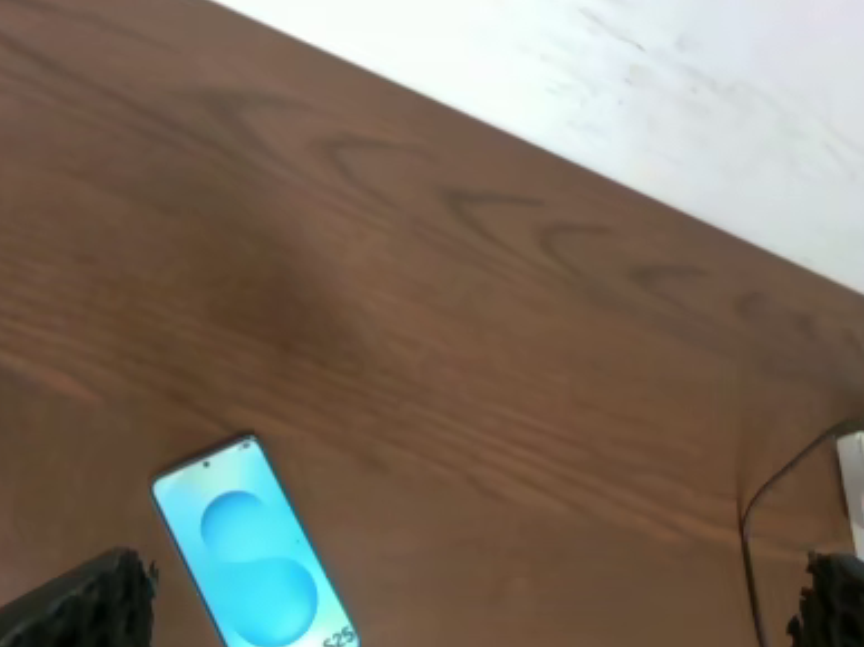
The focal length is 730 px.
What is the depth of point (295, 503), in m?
0.454
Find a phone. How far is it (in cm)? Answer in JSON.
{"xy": [237, 534], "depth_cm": 42.4}
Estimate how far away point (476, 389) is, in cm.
55.4
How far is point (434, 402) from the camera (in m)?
0.531
